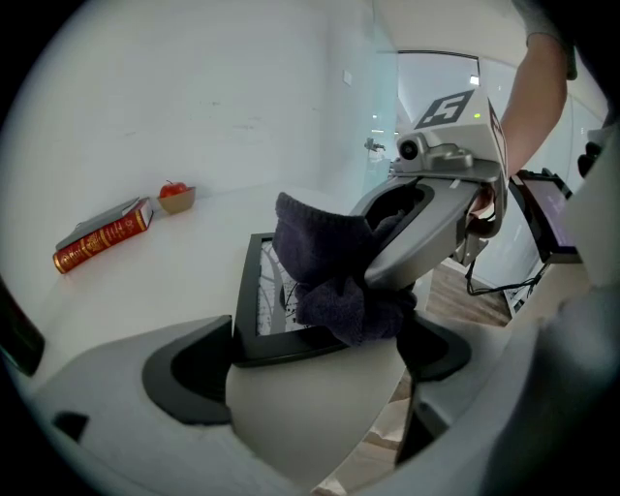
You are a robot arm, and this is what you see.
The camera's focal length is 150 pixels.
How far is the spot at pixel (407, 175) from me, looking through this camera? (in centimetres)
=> 11.8 centimetres
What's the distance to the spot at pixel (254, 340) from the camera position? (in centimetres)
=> 8.6 centimetres
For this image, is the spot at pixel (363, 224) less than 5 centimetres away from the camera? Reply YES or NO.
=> NO
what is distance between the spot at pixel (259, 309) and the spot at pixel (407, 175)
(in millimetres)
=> 178 millimetres
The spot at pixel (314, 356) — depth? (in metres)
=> 0.092 metres
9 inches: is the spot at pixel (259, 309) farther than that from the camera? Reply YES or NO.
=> NO
